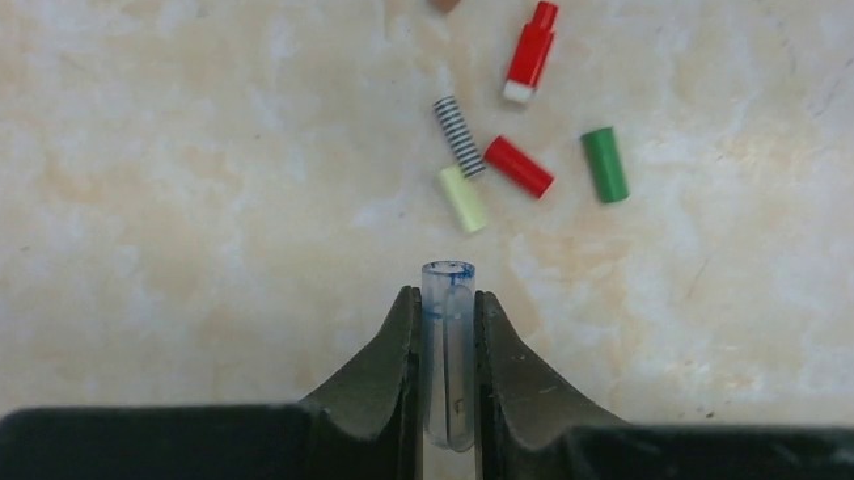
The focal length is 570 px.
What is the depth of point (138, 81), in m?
0.280
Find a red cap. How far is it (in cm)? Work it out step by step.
Pixel: (507, 158)
Edge pixels: (490, 145), (547, 188)
Apparent size = √((547 − 490)² + (188 − 145)²) = 71 px
Real size ≈ 3.0 cm
Depth = focal length × real size ÷ apparent size = 570 × 3.0 ÷ 71 = 24.1 cm
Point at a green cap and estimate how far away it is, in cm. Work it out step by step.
Pixel: (600, 143)
Edge pixels: (595, 130), (614, 201)
Apparent size = √((614 − 595)² + (201 − 130)²) = 73 px
Real size ≈ 3.0 cm
Depth = focal length × real size ÷ apparent size = 570 × 3.0 ÷ 73 = 23.4 cm
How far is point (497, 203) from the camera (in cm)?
25.2
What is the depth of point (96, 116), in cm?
28.9
